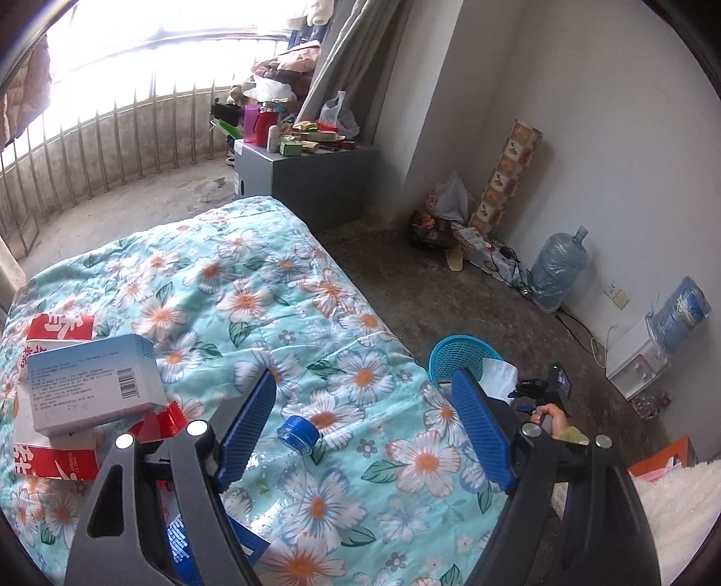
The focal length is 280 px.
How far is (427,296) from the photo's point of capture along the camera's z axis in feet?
3.647

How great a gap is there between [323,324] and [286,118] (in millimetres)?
1240

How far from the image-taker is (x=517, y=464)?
0.060 m

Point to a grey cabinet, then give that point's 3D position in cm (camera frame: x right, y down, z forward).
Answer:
(311, 180), at (-19.0, -47.7, 99.1)

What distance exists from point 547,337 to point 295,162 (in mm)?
1347

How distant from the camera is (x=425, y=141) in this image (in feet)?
3.665

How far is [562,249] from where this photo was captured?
1.088 metres

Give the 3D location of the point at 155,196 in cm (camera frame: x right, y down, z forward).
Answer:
(-124.6, -65.3, 125.4)

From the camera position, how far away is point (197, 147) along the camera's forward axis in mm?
1583

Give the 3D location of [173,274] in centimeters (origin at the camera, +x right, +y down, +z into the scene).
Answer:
(-23.8, -3.8, 29.4)

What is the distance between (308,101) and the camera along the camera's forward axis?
100.9cm

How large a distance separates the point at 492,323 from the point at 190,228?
1.119 metres

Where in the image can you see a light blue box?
(95,379)

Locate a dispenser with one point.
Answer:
[640,361]

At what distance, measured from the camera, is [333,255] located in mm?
1155

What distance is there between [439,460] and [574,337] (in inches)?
57.69

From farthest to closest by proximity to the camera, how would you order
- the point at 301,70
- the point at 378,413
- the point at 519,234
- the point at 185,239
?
the point at 519,234 > the point at 301,70 > the point at 185,239 > the point at 378,413

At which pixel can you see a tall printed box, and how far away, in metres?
[505, 176], 1.175 metres

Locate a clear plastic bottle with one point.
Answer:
(289, 469)

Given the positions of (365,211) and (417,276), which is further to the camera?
(365,211)

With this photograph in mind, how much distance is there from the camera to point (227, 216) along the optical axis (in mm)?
398

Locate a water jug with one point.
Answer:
(557,271)
